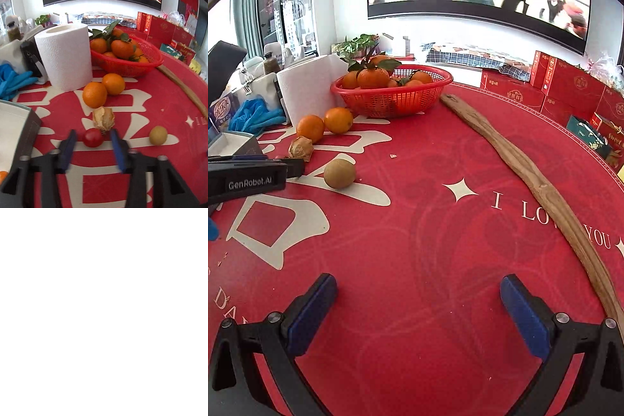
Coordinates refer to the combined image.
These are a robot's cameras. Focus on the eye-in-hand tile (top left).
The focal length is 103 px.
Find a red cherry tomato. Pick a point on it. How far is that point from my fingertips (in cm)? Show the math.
Where the fingertips would meet: at (92, 132), depth ≈ 13.1 cm
Red cherry tomato: at (92, 137), depth ≈ 10.6 cm
Ahead = object depth - fingertip depth = 10.6 - 13.1 = -2.5 cm
Right of the fingertips ≈ 0.0 cm
Down from the fingertips ≈ -0.1 cm
Distance = sqrt(ahead^2 + right^2 + down^2) = sqrt((-2.5)^2 + 0.0^2 + (-0.1)^2) = 2.5 cm
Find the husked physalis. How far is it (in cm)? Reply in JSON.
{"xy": [103, 118], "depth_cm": 11.3}
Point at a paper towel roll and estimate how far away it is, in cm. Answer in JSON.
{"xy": [65, 57], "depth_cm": 12.0}
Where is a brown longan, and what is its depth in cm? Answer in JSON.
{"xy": [157, 135], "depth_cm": 10.1}
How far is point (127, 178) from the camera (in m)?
0.093
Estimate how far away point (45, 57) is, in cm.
11.9
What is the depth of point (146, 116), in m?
0.139
